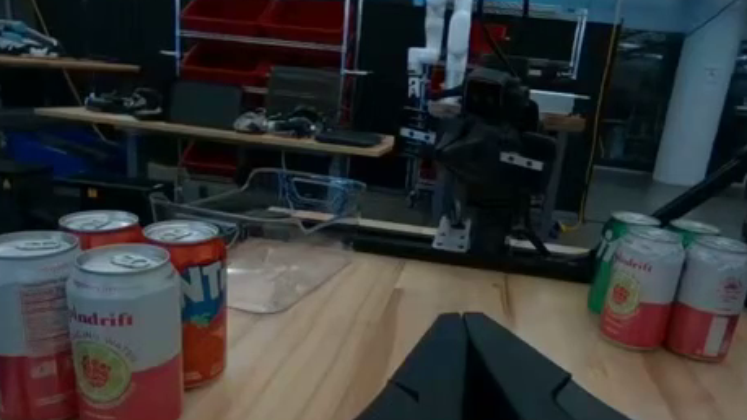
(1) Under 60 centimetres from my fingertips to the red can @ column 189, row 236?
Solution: Yes.
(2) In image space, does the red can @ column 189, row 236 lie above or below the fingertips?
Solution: Above.
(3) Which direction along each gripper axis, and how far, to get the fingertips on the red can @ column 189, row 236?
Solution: 17.4 centimetres to the left; 7.1 centimetres down; 27.4 centimetres forward.
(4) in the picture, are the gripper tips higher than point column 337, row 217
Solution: No.
